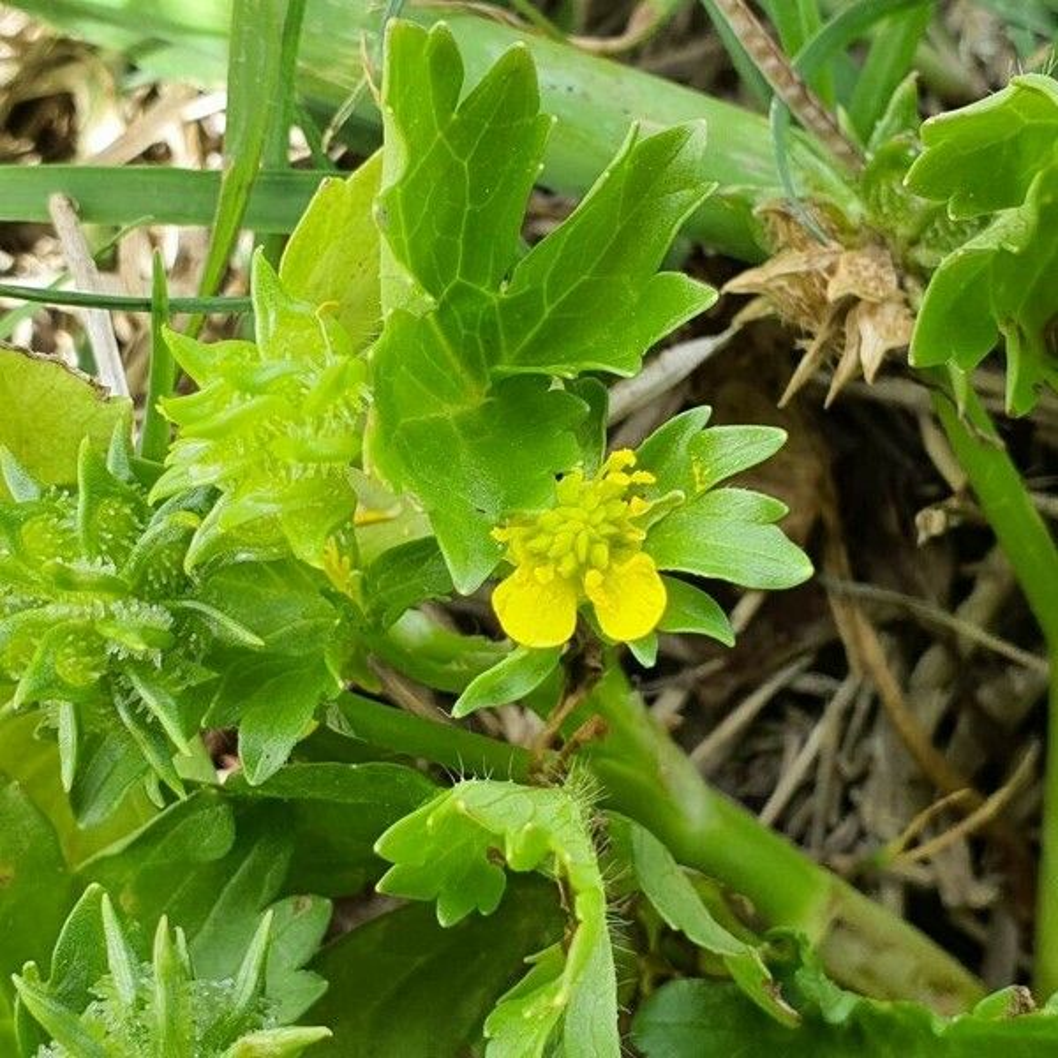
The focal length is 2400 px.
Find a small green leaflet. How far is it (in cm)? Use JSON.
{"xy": [501, 293], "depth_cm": 13.4}
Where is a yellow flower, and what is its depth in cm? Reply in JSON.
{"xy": [582, 559], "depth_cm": 13.3}
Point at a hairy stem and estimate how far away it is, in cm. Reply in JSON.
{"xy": [764, 861], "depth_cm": 15.2}
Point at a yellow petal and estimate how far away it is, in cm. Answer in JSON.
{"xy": [628, 598], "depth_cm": 13.4}
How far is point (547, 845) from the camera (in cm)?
12.8
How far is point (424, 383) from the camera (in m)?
0.13
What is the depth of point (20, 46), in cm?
19.9
